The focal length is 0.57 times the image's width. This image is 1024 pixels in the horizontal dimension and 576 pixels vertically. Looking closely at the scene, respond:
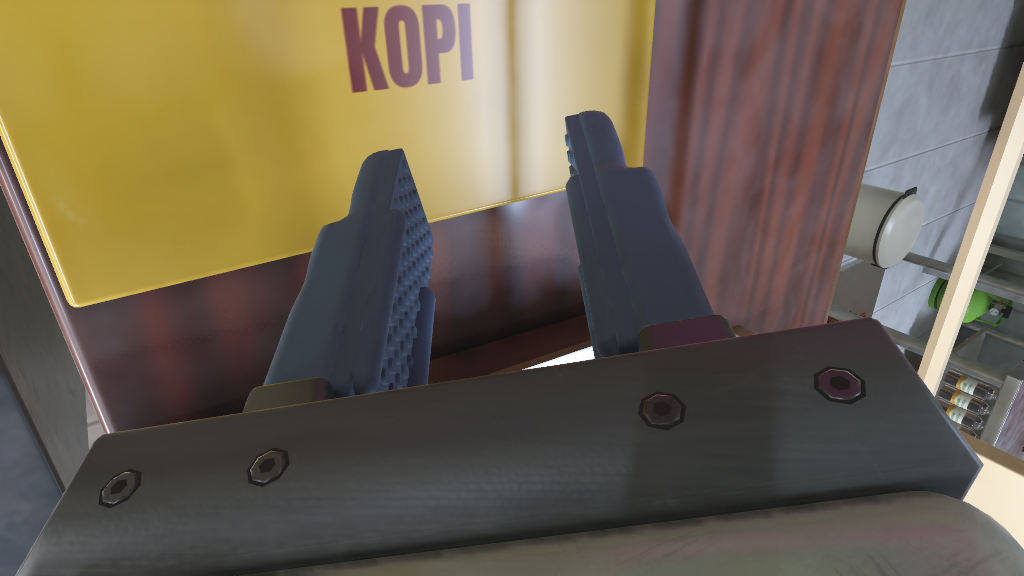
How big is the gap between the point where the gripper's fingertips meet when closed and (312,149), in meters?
0.07

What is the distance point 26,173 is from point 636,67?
20.8 cm

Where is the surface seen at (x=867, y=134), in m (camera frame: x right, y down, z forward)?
(0.234, -0.101, 0.391)

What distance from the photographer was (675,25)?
261 millimetres

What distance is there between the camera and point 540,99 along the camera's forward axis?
0.739 ft

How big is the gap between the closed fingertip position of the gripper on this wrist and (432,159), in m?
0.07

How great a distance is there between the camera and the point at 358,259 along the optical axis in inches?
4.33

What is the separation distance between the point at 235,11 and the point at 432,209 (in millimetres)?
85

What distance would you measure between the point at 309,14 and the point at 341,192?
0.05 meters

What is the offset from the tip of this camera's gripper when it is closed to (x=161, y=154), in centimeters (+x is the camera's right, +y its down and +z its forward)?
(-9.1, -0.9, 1.0)

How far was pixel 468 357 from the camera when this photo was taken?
0.799ft

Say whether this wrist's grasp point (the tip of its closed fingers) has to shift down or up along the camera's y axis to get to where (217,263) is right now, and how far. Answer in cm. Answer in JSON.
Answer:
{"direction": "down", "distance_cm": 2.0}

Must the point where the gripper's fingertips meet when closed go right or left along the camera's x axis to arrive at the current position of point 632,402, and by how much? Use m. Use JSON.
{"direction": "right", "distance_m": 0.017}

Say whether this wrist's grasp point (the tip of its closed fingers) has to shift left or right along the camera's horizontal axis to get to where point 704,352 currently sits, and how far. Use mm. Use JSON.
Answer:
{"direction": "right", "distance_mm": 26}

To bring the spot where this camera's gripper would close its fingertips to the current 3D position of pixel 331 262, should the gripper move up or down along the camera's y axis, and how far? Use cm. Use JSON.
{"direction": "down", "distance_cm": 2.2}

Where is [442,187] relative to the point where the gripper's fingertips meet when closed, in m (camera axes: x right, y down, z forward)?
(-0.021, -0.009, 0.064)

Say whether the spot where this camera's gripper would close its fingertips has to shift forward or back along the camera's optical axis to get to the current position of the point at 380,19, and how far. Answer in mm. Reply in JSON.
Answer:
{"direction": "forward", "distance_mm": 30}

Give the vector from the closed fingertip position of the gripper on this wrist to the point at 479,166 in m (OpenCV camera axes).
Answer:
(-0.008, -0.018, 0.069)

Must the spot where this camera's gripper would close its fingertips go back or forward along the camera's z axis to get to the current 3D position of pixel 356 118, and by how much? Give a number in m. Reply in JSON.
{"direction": "forward", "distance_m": 0.037}

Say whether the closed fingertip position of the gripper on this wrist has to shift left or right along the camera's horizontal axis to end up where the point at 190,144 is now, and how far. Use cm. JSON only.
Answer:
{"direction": "left", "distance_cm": 8.4}
